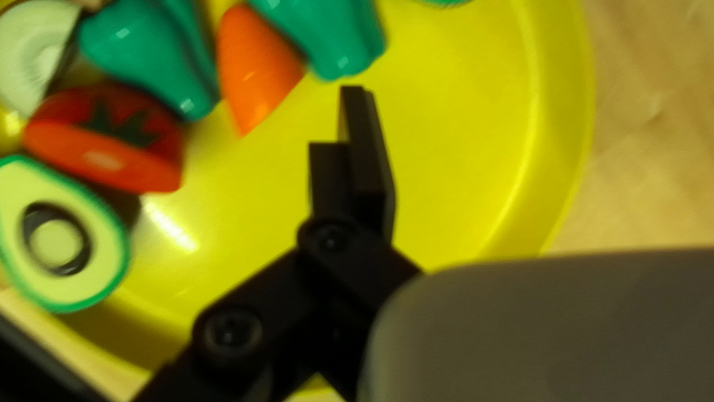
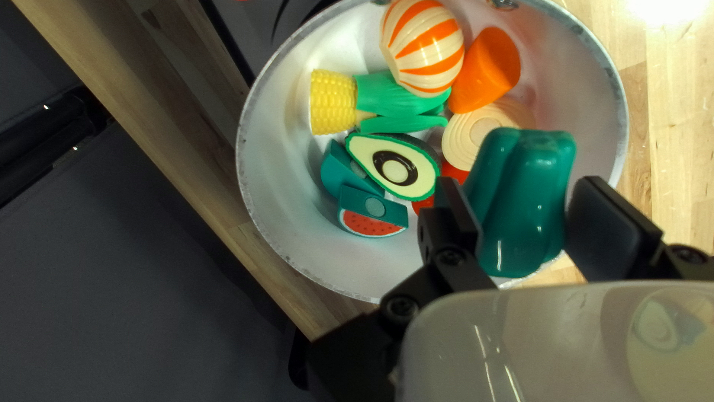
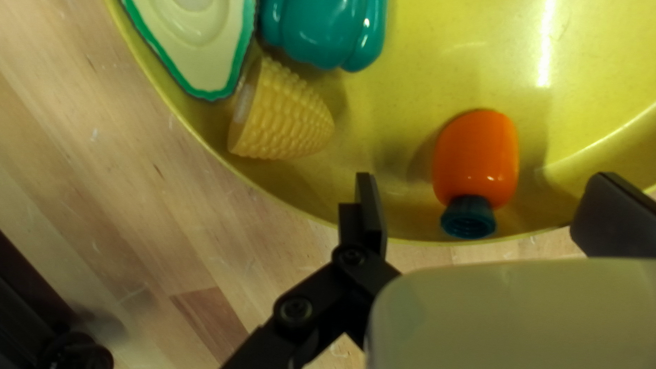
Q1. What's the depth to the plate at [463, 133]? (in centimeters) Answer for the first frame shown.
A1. About 27.7 centimetres.

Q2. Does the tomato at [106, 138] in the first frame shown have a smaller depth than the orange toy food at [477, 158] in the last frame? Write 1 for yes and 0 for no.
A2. 0

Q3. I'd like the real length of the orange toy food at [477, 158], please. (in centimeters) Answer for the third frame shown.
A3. About 5.4 centimetres.

